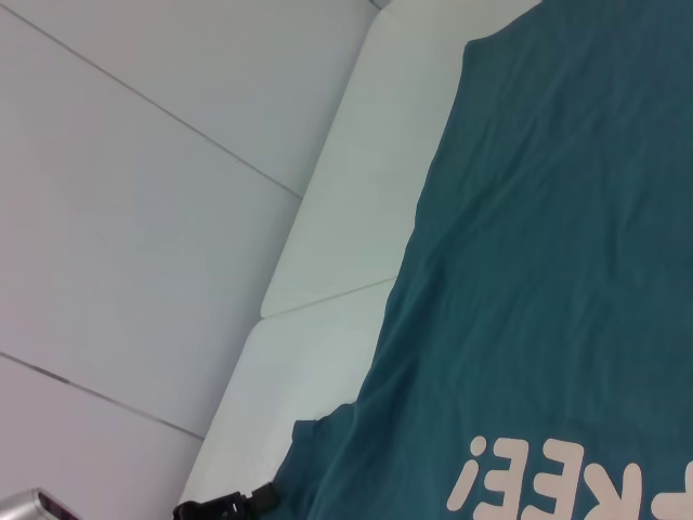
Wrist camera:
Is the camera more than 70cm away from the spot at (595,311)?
no
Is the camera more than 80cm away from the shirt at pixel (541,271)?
no
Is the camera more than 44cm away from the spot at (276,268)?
yes
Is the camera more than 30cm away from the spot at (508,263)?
yes
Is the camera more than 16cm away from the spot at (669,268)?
yes
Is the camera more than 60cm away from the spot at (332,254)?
yes
